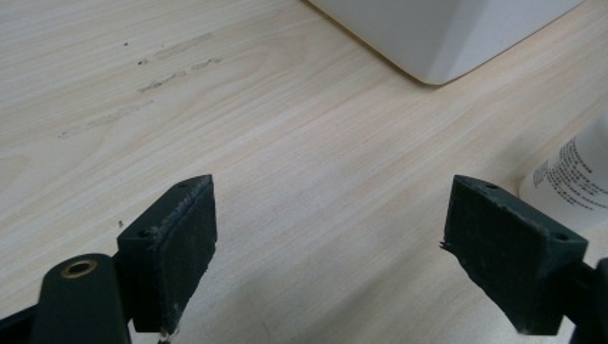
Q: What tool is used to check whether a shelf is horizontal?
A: A spirit level
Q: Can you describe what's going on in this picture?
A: A gripper with two dark, worn jaws is open above a light tabletop with wood grain and a few dark scuffs. A white round container with printed text is partly in view at the right, and the corner of a larger white object shows at the top. Nothing is held between the jaws.
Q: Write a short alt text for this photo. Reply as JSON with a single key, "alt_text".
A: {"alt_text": "Two dark gripper jaws held open over a pale surface, with a white printed container at the right and part of a white object at the top."}
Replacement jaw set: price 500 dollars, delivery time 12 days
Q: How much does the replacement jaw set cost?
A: 500 dollars
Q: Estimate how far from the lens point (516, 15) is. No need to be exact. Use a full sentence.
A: The depth of point (516, 15) is 6 inches.
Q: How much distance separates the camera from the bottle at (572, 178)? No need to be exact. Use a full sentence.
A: The bottle at (572, 178) sits 4 inches from the camera.
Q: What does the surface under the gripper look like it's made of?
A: Wood or wood-effect laminate
